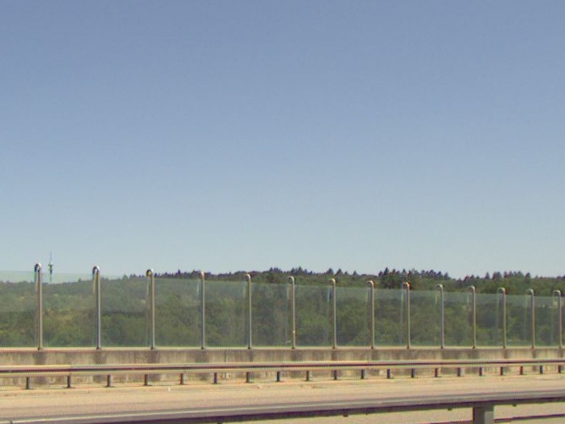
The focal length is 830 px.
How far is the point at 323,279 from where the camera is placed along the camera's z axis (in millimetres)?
32268

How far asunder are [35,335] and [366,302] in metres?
14.0

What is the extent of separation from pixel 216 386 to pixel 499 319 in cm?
1845

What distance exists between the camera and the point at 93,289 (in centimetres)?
2548

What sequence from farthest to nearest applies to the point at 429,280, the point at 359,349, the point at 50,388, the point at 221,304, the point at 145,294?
1. the point at 221,304
2. the point at 429,280
3. the point at 359,349
4. the point at 145,294
5. the point at 50,388

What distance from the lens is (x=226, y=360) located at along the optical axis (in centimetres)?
2695

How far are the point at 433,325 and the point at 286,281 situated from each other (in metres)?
8.11

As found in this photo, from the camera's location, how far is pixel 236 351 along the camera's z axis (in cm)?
2880

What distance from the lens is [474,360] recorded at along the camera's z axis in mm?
35541

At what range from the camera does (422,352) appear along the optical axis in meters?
33.0

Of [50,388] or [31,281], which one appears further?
[31,281]

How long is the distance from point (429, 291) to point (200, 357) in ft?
42.5

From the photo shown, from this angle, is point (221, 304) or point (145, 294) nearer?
point (145, 294)

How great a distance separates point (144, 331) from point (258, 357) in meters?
3.93

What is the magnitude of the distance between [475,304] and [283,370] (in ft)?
36.3

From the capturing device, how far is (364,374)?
30.3 meters

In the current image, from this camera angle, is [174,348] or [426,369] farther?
[426,369]

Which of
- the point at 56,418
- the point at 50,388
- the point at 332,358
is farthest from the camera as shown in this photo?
the point at 332,358

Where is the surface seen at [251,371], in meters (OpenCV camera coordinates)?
(-1.08, 5.31, 29.06)

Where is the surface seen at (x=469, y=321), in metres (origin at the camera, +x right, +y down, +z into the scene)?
(7.72, 4.49, 36.87)

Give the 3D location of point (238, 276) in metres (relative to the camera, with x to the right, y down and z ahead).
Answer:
(-1.56, 2.16, 29.47)

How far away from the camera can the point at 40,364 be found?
2279 centimetres

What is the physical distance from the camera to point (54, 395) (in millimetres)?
19544
